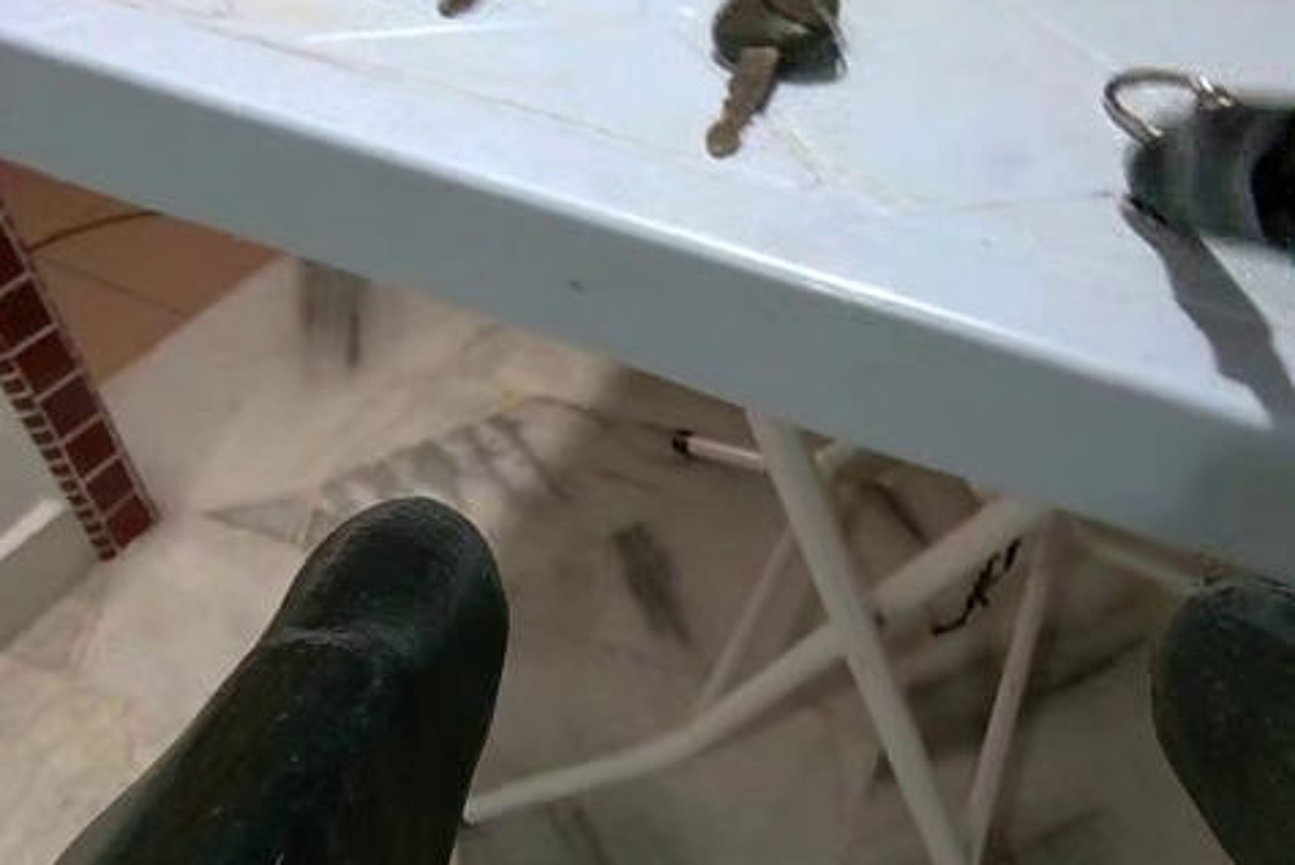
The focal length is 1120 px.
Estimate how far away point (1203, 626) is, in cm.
9.7
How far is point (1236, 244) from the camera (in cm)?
23.9
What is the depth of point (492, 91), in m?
0.282
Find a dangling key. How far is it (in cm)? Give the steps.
Position in the image: (772, 25)
Endpoints: (724, 65), (833, 70)
Size in the image = √((833 − 724)² + (70 − 65)²) = 109 px
True size ≈ 3.0 cm
Depth = focal length × true size ÷ size in the image = 1120 × 3.0 ÷ 109 = 30.8 cm
